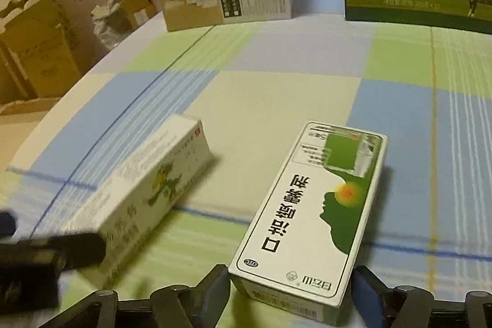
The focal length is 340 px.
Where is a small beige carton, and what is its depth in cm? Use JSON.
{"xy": [130, 203], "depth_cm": 18.4}
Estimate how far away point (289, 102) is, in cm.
28.5
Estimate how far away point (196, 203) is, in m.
0.22
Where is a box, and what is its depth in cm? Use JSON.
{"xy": [295, 255], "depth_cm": 13.9}
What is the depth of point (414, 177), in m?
0.22
